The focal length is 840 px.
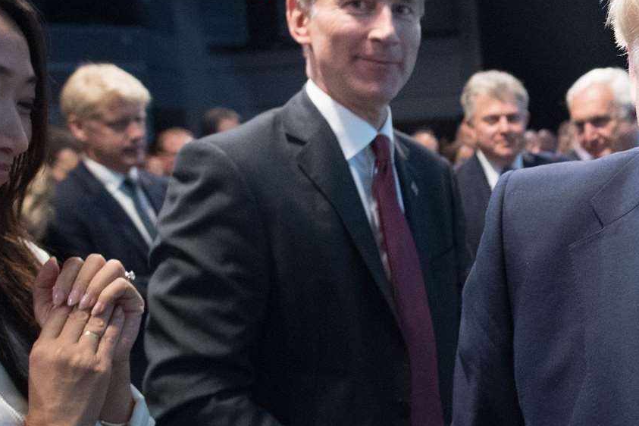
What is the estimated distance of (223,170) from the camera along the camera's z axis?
61.7 inches

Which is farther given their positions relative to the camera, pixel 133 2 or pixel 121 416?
pixel 133 2

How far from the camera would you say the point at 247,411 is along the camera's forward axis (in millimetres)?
1487

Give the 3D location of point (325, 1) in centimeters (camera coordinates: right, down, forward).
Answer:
(2, -44, 179)

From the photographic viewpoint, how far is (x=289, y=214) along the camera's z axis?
1.58 metres

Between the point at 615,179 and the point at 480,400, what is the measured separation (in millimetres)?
338

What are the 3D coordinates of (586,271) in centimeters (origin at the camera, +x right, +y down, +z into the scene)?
(32, 7, 98)

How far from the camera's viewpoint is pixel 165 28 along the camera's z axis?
10324mm

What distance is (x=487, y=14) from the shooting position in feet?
17.8

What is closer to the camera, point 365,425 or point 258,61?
point 365,425

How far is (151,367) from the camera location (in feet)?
5.12

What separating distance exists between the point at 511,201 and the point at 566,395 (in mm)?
264

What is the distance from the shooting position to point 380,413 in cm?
158

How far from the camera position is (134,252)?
3629mm

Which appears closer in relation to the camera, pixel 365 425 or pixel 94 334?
pixel 94 334

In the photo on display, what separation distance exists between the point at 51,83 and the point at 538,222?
83 centimetres

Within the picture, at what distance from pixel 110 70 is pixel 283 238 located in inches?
106

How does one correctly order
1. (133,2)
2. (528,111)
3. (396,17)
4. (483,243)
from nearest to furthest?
(483,243) → (396,17) → (528,111) → (133,2)

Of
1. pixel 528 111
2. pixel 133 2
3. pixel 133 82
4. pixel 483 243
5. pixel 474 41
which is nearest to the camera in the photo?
pixel 483 243

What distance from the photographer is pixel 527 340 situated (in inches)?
39.8

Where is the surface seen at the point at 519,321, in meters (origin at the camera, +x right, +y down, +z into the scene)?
(0.25, 0.13, 1.03)

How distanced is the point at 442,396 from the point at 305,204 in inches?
19.1

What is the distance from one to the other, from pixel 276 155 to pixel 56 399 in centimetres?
65
